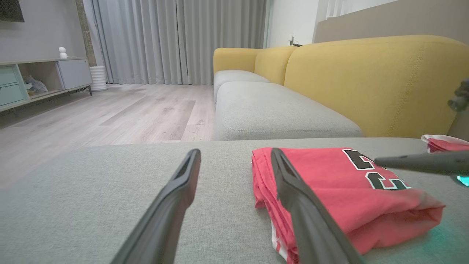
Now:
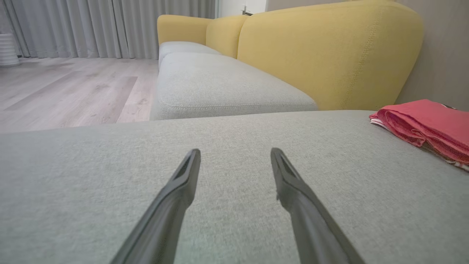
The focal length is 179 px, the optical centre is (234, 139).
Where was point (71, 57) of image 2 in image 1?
[143, 84]
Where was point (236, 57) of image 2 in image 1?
[283, 84]
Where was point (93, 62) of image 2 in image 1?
[160, 88]
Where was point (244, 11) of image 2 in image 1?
[291, 42]
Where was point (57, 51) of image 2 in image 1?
[133, 79]
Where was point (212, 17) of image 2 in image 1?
[261, 45]
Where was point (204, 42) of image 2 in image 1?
[253, 70]
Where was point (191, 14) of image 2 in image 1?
[242, 43]
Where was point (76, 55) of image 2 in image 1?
[147, 82]
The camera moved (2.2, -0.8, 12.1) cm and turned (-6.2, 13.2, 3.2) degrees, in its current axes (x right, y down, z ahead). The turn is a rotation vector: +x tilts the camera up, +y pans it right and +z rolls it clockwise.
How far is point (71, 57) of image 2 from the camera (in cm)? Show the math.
Match in image 1: (143, 84)
Lens distortion: too large to triangulate
Depth: about 262.4 cm
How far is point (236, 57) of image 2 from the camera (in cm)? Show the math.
Match in image 1: (283, 84)
Lens distortion: small
Corrected for the turn = (283, 84) rotated by (6.2, -13.2, -3.2) degrees = (238, 63)
Parallax in y = 63 - 57 = 6 px, too small to triangulate
Depth: about 151.0 cm
